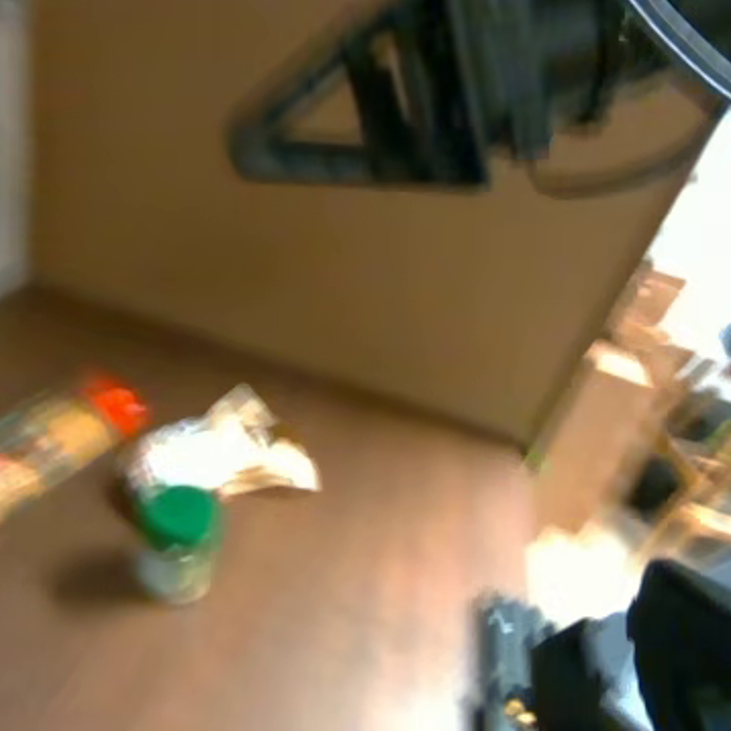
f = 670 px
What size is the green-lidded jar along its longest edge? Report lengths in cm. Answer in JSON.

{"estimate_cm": 10.1}

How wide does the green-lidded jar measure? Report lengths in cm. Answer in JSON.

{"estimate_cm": 5.7}

